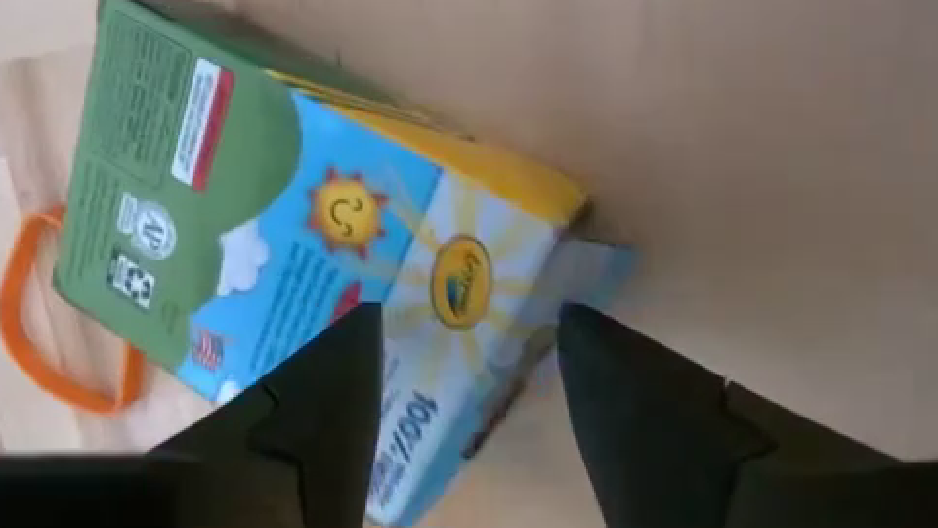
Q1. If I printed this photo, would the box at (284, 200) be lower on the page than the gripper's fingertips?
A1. no

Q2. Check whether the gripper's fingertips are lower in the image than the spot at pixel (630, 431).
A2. no

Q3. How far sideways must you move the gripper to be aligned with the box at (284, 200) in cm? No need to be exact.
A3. 3 to the left

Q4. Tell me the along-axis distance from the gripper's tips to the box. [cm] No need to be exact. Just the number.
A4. 1

